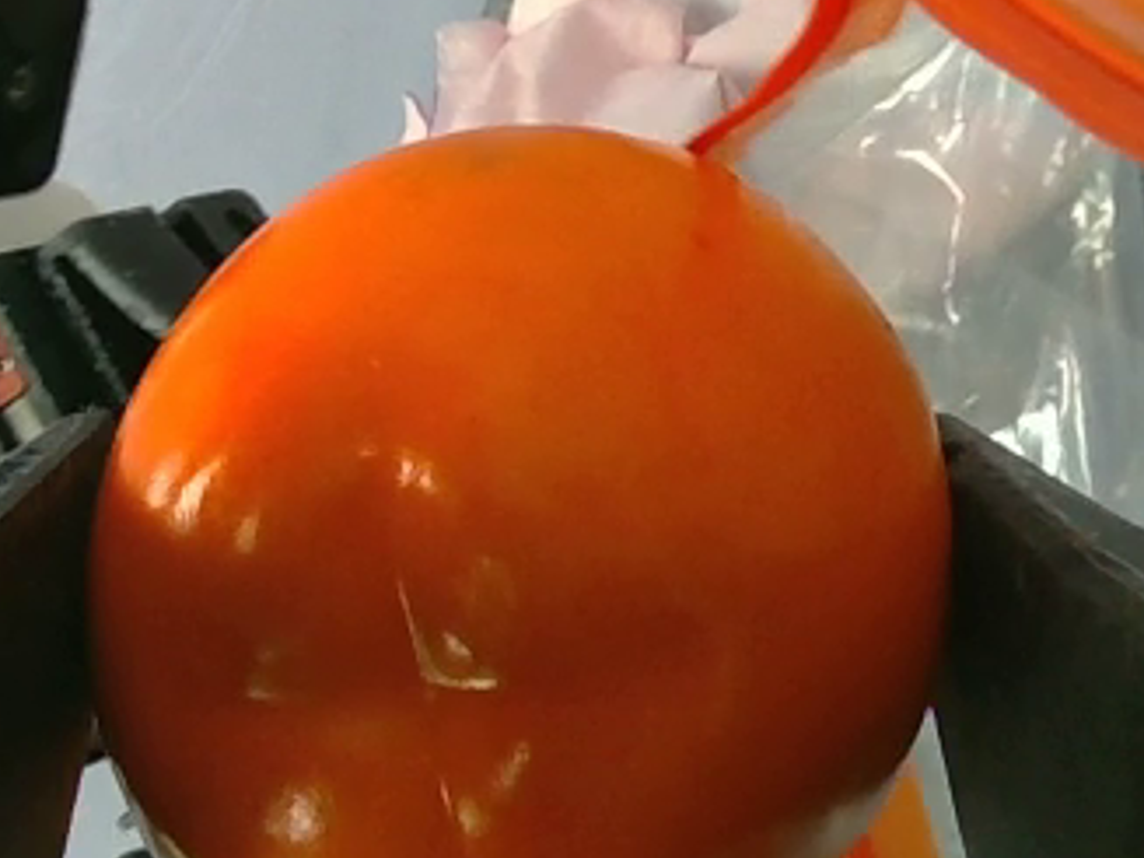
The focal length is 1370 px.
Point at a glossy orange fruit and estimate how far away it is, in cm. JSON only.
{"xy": [526, 520], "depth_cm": 10.2}
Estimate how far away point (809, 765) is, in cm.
10.7
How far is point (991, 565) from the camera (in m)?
0.118
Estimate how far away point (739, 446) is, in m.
0.105
